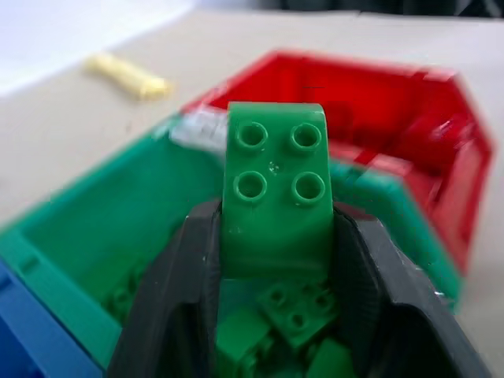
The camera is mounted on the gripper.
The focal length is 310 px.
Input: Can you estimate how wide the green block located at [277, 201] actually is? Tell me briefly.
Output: Around 3.0 cm, I'd say.
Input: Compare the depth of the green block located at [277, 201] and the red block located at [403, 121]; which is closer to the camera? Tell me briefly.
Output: The green block, by the look of it.
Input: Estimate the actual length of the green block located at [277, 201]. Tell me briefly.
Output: Somewhere around 5.1 cm.
